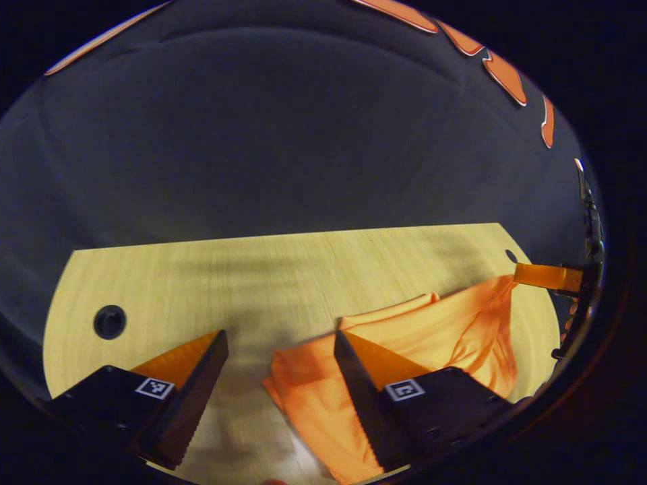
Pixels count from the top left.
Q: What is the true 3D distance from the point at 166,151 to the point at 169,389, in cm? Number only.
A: 23.0
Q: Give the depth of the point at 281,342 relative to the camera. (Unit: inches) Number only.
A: 7.9
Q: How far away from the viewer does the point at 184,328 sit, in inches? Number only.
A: 7.1
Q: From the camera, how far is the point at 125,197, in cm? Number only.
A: 17.3
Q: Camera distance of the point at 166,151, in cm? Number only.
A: 15.8
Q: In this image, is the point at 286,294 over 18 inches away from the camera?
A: No
